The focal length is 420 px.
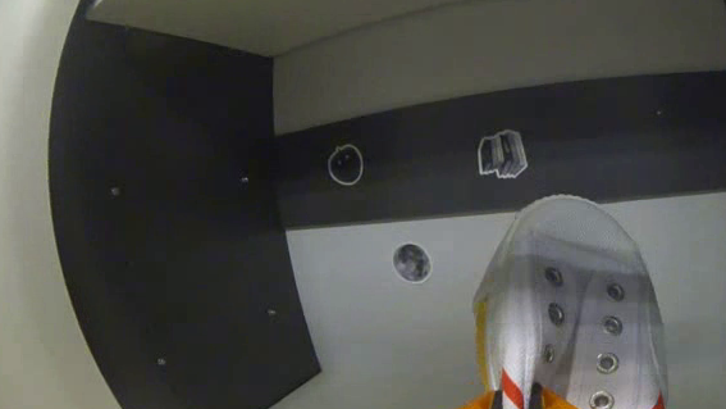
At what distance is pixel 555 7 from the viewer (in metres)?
0.304

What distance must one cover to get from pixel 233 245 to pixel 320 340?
169 millimetres

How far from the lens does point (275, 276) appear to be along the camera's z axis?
1.495ft

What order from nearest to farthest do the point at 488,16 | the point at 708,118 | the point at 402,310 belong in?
the point at 708,118 → the point at 488,16 → the point at 402,310

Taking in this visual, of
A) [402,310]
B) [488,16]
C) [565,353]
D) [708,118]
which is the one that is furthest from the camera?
[402,310]

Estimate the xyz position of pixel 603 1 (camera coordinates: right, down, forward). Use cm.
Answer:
(19.5, -21.5, 28.0)

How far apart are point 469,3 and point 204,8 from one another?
0.825 ft

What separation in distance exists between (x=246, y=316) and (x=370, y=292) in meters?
0.137

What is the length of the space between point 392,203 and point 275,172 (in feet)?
0.520

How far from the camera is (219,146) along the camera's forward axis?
1.325 ft

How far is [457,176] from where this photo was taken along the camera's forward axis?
1.194 feet

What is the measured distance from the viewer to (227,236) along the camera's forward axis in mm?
403

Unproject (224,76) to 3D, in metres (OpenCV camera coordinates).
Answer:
(-0.160, -0.150, 0.408)

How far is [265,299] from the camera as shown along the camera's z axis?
1.424 feet

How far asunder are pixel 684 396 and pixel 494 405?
0.286 metres

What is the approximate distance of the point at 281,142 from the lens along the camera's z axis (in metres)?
0.470

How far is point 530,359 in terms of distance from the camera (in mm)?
125

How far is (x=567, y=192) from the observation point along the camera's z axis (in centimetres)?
31.3

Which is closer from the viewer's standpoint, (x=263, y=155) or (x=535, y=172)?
(x=535, y=172)

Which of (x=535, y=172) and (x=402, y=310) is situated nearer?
(x=535, y=172)

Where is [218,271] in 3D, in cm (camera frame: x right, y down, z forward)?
(-14.8, 6.9, 38.4)

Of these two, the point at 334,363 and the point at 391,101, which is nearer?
the point at 391,101

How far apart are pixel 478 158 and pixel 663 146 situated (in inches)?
6.51
